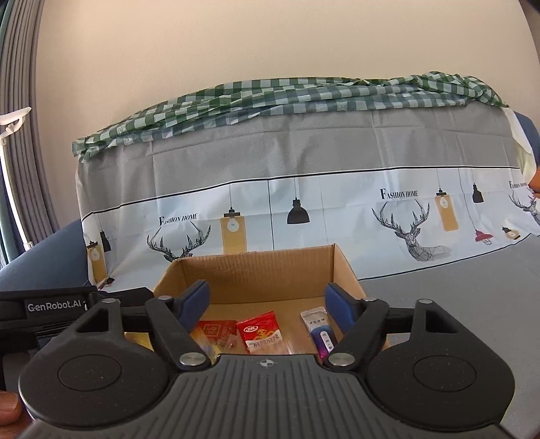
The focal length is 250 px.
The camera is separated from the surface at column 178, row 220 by 623 mm.
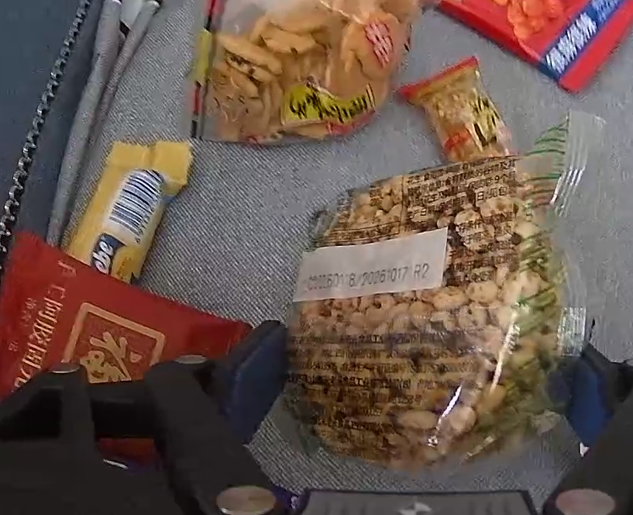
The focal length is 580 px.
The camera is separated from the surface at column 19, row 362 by 148 mm.
